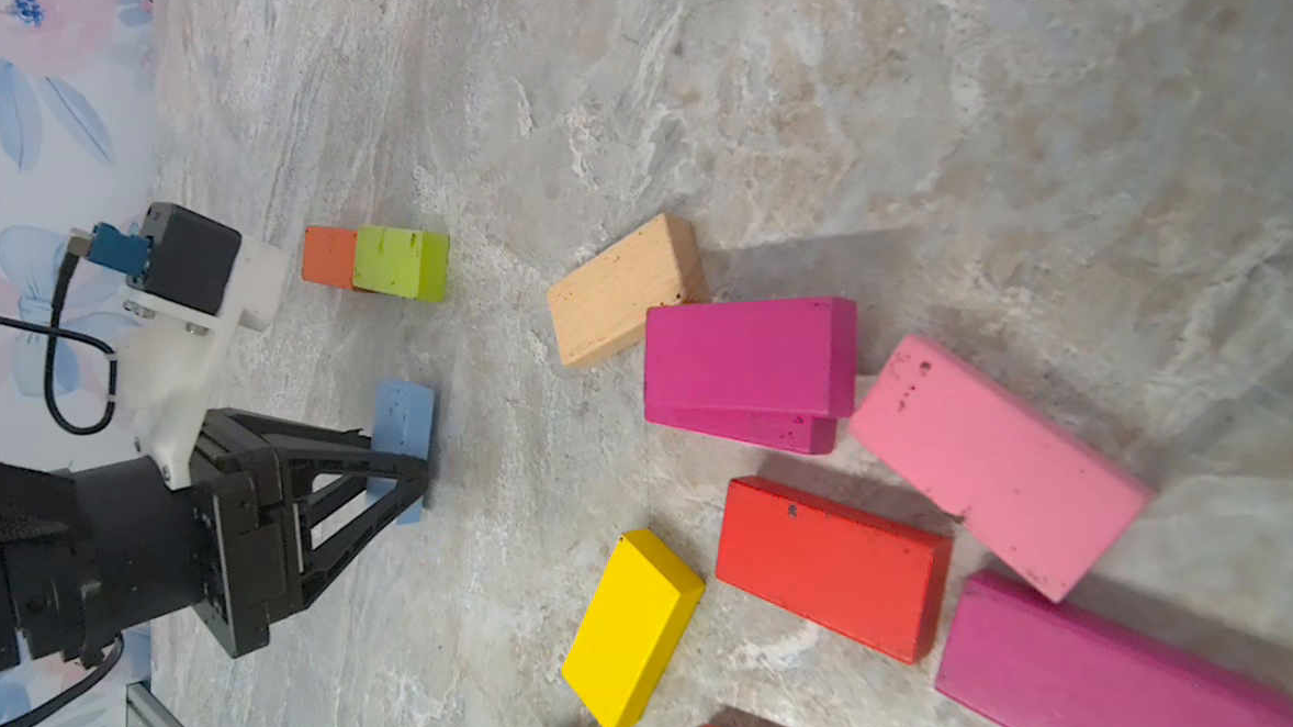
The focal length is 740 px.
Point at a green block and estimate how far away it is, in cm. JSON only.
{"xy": [401, 258], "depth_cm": 34.9}
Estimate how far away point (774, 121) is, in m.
0.231
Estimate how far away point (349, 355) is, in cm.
41.5
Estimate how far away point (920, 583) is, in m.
0.185
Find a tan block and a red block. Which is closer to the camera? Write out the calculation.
Tan block: pixel (650, 272), depth ≈ 24.6 cm
Red block: pixel (840, 566), depth ≈ 20.0 cm
Depths: 20.0 < 24.6
Answer: red block
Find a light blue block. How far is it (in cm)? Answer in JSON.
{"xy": [401, 401], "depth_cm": 35.5}
